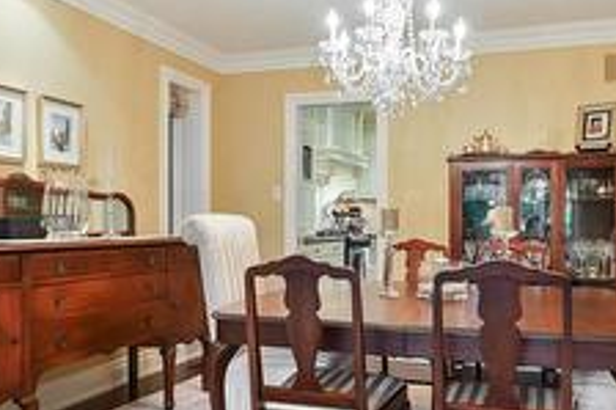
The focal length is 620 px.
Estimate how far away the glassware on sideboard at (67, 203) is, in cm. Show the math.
Endpoints: (62, 169), (66, 238)
Physical span ~ 36.9 cm
Apparent span = sqrt((66 - 62)**2 + (238 - 169)**2) = 69 px
Depth = focal length * physical span / apparent span = 620 * 36.9 / 69 = 331.6 cm
